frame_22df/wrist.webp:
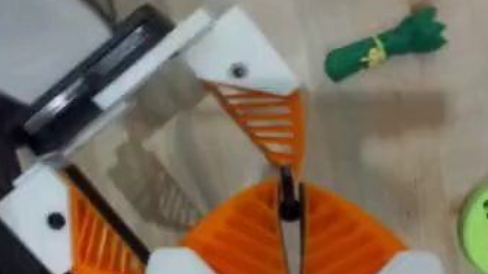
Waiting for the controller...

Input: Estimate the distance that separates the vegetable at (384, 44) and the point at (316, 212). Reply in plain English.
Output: ~0.279 m
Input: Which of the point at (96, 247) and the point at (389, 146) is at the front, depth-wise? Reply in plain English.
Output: The nearer one is the point at (96, 247).
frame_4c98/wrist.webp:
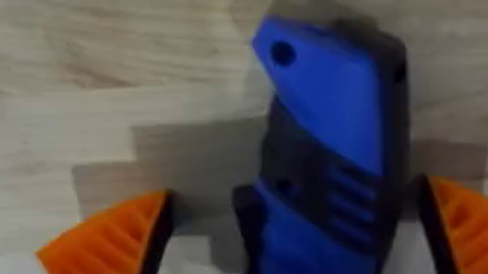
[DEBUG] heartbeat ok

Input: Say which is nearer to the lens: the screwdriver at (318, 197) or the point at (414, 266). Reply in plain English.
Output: Going with the screwdriver at (318, 197).
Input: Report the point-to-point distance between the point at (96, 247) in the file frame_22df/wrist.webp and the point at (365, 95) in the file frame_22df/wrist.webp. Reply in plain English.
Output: About 0.256 m, straight-line.
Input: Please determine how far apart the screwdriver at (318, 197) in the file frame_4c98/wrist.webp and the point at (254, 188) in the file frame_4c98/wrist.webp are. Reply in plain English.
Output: My estimate is 0.025 m.
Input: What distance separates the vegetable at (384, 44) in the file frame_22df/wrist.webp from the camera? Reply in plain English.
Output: 0.424 m, roughly.
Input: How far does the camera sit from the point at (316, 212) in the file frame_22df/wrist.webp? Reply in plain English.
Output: The point at (316, 212) in the file frame_22df/wrist.webp sits about 0.179 m away.
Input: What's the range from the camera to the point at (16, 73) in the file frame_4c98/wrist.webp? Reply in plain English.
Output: 0.188 m.
